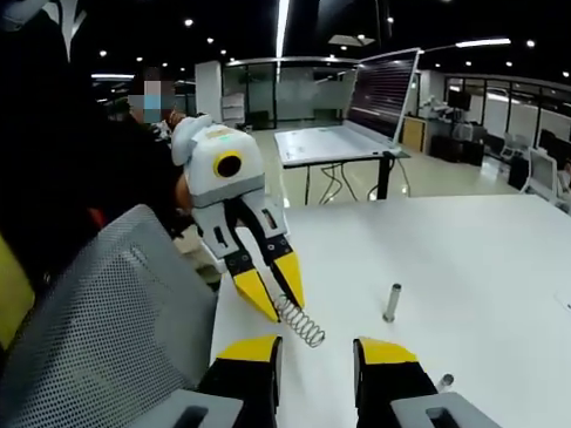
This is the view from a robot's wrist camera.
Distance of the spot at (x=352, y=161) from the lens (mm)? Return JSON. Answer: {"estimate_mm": 501}
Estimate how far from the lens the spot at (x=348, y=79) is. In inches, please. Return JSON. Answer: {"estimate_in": 209.0}
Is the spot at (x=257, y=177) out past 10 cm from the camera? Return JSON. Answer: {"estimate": true}
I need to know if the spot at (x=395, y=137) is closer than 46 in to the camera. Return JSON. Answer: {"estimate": true}
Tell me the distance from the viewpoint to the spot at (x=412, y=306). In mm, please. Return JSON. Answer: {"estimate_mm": 292}
